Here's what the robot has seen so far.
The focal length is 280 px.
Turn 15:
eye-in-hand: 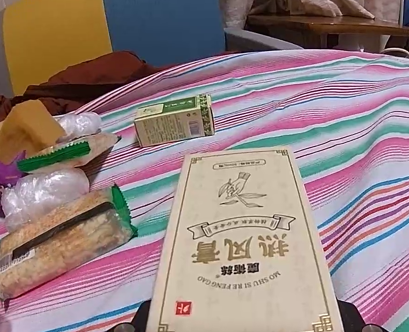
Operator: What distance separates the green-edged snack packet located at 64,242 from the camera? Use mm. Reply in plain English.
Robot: It's 152 millimetres away.
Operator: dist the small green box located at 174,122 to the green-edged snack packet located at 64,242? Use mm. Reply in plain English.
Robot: I get 146 millimetres.
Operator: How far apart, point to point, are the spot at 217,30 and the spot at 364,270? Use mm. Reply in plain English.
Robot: 948 millimetres or so.
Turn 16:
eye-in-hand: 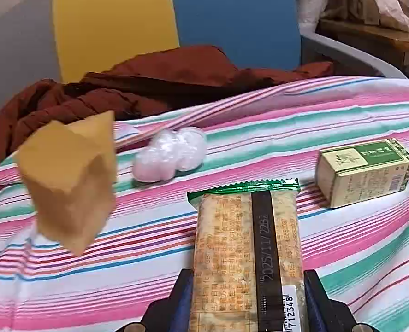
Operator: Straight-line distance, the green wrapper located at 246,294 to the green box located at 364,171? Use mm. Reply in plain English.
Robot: Roughly 122 millimetres in a straight line.
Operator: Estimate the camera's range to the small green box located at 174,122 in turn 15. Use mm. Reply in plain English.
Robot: Looks like 257 millimetres.
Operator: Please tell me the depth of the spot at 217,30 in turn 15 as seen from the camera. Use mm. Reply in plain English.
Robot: 905 millimetres, roughly.
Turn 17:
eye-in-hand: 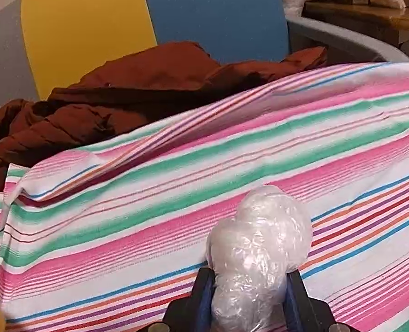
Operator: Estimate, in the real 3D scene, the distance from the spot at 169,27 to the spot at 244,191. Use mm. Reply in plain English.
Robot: I'd say 674 millimetres.
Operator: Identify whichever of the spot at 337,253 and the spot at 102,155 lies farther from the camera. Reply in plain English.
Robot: The spot at 102,155 is farther.
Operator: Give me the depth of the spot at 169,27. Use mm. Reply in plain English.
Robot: 711 millimetres or so.
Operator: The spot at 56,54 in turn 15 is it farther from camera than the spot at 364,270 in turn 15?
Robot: Yes
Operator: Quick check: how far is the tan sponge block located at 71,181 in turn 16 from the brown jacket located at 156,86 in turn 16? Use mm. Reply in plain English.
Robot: It's about 300 millimetres.
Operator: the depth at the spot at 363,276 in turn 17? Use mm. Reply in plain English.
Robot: Depth: 115 millimetres.
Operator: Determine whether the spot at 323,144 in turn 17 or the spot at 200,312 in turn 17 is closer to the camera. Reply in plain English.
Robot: The spot at 200,312 in turn 17, I think.
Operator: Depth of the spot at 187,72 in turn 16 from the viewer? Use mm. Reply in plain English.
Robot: It's 429 millimetres away.
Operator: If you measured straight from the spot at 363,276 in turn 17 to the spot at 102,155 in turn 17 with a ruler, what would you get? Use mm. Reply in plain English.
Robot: Somewhere around 215 millimetres.
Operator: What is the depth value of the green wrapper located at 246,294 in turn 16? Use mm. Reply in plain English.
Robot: Roughly 99 millimetres from the viewpoint.
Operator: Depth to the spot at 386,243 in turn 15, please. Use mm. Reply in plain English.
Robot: Roughly 126 millimetres.
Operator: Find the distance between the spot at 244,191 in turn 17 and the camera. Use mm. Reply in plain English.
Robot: Close to 181 millimetres.
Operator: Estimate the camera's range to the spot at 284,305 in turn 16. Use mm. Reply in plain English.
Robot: I'd estimate 92 millimetres.
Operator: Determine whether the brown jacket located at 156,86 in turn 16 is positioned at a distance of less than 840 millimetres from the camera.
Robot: Yes
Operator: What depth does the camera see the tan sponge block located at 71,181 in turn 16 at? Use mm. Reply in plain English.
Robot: Somewhere near 149 millimetres.
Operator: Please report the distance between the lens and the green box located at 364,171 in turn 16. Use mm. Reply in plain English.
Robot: Looks like 167 millimetres.
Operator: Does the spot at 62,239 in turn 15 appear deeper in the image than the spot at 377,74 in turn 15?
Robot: No
